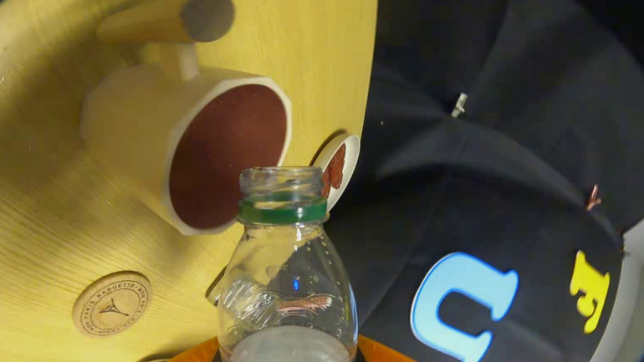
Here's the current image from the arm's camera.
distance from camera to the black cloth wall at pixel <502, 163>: 86.6 cm.
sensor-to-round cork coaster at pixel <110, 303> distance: 18.2 cm.
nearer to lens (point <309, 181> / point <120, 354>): Point <309, 181>.
